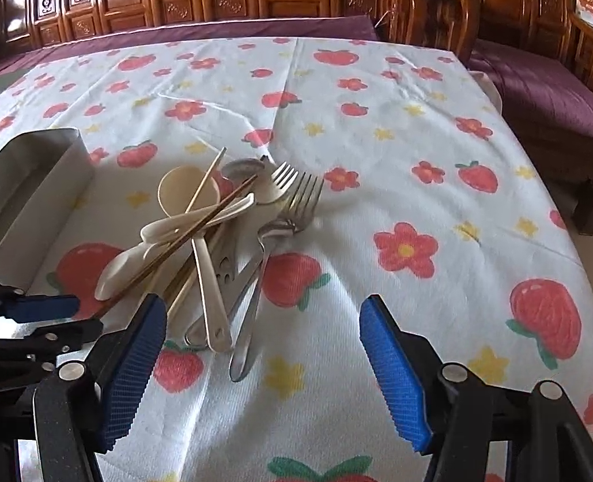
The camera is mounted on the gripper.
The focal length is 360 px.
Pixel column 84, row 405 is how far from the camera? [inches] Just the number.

2.5

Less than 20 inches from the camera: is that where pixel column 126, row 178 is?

yes

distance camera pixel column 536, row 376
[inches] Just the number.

8.1

